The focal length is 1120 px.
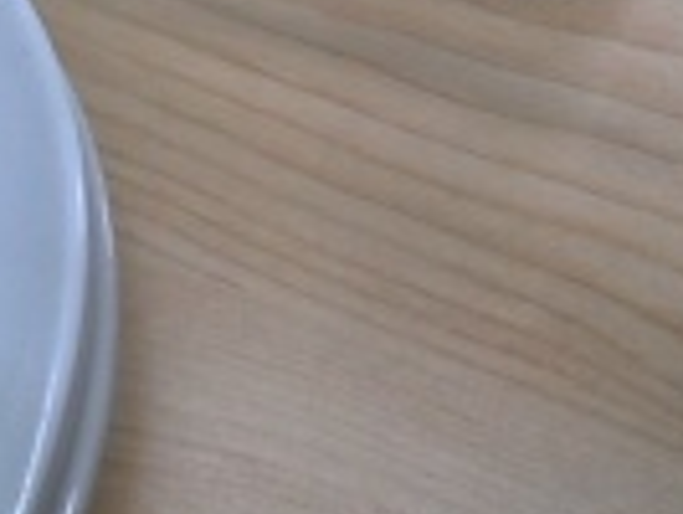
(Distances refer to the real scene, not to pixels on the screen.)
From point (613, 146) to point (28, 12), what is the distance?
9.0 cm

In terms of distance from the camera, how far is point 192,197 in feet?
0.553

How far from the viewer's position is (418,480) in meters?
0.144

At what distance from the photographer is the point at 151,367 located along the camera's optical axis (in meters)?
0.152

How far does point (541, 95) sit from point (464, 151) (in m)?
0.017

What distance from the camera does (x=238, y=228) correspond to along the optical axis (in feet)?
0.543

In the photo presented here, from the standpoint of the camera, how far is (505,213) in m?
0.168

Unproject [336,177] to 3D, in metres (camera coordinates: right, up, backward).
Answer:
(-0.001, 0.012, -0.171)

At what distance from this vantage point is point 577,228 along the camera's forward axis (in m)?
0.167

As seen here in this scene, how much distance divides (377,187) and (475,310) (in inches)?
1.00

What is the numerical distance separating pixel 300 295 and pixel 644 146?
2.33 inches

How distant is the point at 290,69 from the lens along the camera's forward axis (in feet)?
0.602

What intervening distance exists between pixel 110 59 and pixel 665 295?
9.5cm

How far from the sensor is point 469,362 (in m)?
0.154

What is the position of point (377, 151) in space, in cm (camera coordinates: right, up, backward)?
(0.5, 1.6, -17.4)

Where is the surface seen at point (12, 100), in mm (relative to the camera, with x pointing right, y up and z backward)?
(-44, 21, -147)

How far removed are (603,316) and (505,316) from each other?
14 millimetres

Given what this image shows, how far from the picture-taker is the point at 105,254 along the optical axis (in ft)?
0.458
